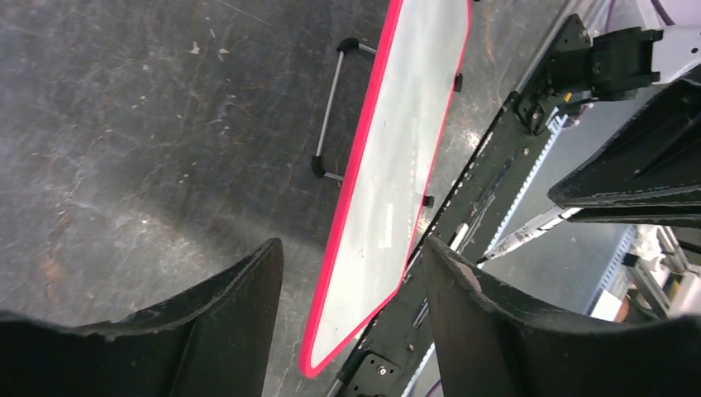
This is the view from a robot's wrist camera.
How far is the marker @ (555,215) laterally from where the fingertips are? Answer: 11.4 centimeters to the right.
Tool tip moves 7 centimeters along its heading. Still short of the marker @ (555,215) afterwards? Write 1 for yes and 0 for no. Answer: 0
